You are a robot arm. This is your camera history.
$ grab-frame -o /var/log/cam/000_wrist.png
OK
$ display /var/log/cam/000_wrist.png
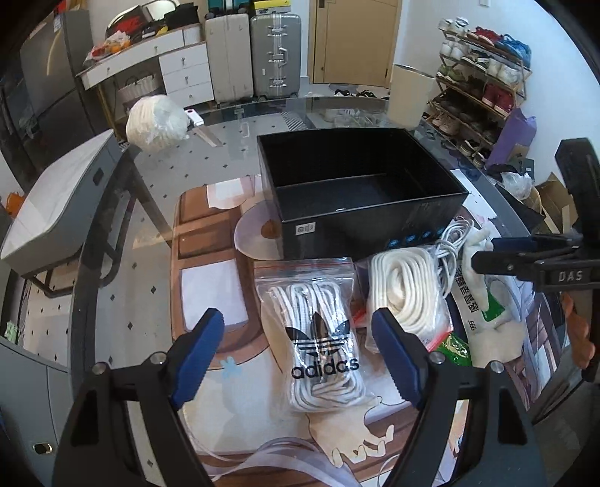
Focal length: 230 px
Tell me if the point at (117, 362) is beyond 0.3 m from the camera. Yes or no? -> No.
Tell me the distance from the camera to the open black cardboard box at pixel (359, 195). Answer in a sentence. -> The open black cardboard box at pixel (359, 195) has a depth from the camera of 0.256 m.
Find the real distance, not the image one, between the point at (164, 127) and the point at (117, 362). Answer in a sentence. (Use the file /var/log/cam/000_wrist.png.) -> The real-world distance between the point at (164, 127) and the point at (117, 362) is approximately 0.353 m.
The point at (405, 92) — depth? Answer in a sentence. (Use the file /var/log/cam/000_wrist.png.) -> The distance from the camera to the point at (405, 92) is 0.321 m.
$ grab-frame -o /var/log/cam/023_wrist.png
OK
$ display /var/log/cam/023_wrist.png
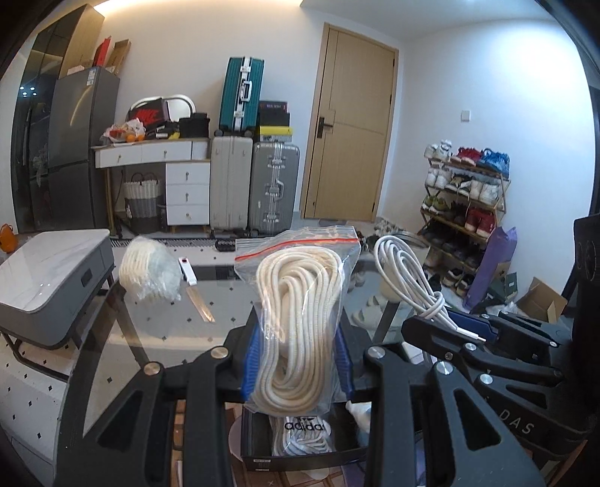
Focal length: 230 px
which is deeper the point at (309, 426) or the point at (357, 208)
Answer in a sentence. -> Seen from the camera, of the point at (309, 426) and the point at (357, 208) the further one is the point at (357, 208).
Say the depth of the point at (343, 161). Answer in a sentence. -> The camera is separated from the point at (343, 161) by 2.229 m.
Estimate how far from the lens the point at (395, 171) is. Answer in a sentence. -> The depth at the point at (395, 171) is 2.294 m.
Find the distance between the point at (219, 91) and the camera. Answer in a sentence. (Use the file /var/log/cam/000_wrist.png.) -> The distance between the lens and the point at (219, 91) is 1.310 m.
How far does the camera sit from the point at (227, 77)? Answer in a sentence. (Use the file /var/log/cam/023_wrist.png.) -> The camera sees the point at (227, 77) at a depth of 1.252 m.
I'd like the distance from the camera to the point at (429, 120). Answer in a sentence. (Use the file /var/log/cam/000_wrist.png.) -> Looking through the camera, the point at (429, 120) is about 1.441 m away.
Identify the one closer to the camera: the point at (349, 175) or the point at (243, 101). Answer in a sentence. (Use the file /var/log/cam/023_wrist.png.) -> Looking at the point at (349, 175) and the point at (243, 101), what sits nearer the lens is the point at (243, 101).
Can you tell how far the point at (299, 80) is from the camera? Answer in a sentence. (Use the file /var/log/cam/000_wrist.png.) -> The distance from the camera to the point at (299, 80) comes out to 1.393 m.
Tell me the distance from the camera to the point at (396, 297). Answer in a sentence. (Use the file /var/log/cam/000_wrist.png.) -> Relative to the camera, the point at (396, 297) sits at a depth of 0.147 m.
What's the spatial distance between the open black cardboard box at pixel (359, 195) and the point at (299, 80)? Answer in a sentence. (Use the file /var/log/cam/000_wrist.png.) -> The estimated distance from the point at (299, 80) to the open black cardboard box at pixel (359, 195) is 1.653 m.
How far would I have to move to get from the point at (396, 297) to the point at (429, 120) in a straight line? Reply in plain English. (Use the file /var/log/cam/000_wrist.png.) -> Straight-line distance, the point at (396, 297) to the point at (429, 120): 1.960 m.
